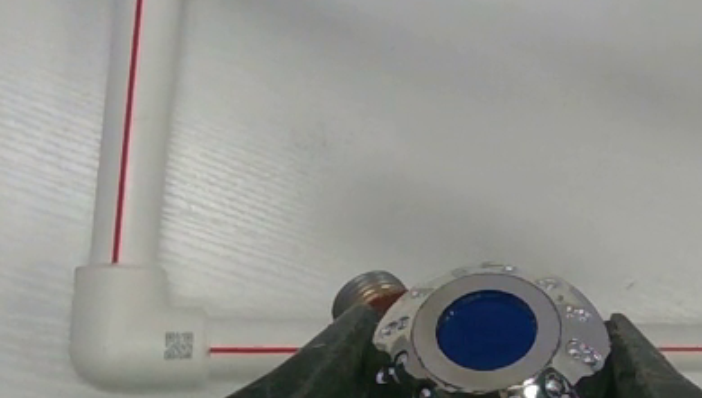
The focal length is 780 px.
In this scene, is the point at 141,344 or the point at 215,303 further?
the point at 215,303

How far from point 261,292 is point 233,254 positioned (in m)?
0.021

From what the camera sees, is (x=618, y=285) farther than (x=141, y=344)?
Yes

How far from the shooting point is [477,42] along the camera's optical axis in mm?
412

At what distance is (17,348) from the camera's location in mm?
348

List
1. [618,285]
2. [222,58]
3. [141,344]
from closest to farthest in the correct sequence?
[141,344] → [222,58] → [618,285]

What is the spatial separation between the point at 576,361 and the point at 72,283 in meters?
0.285

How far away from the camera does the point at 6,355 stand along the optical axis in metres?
0.347

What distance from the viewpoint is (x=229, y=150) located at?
1.235ft

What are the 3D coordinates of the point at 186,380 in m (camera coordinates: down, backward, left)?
(0.075, -0.337, 0.065)

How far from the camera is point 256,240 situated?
1.228ft

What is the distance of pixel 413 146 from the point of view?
1.304 ft

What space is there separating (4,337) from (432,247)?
0.612 feet

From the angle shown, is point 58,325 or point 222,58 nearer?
point 58,325

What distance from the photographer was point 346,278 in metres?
0.382

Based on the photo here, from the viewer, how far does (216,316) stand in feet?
1.165

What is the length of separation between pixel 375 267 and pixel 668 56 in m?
0.217

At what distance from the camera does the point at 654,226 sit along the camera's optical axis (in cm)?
42.4

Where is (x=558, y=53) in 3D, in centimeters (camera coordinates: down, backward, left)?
(-8.1, -42.3, -11.5)

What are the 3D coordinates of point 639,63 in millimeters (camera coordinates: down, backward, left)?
(-79, -435, -167)

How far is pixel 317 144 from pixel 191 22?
7.7 cm

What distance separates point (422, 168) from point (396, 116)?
0.029 m

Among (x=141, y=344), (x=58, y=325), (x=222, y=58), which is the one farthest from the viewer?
(x=222, y=58)
